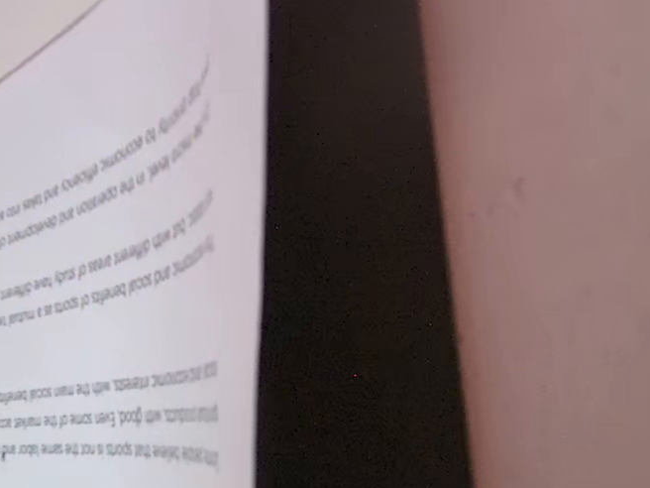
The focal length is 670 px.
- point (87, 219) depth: 6 inches
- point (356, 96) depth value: 5 inches
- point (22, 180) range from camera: 7 inches
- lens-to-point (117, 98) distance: 6 inches
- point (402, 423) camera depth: 4 inches
